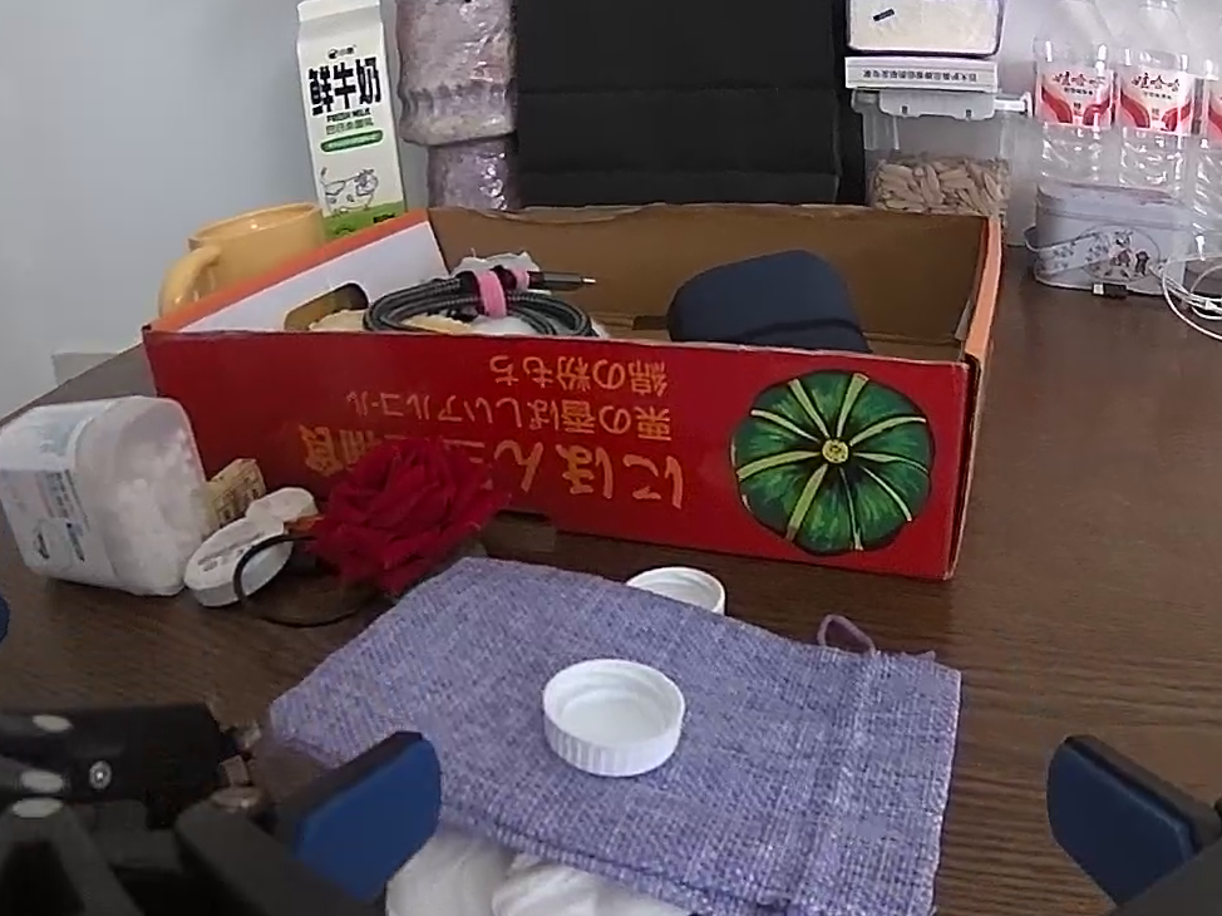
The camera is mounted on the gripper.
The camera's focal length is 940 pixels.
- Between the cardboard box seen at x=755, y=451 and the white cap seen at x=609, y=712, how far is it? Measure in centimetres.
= 10.3
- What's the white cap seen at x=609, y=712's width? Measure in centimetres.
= 2.9
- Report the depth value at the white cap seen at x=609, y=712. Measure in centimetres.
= 19.6
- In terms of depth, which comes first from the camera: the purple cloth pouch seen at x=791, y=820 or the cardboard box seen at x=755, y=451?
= purple cloth pouch
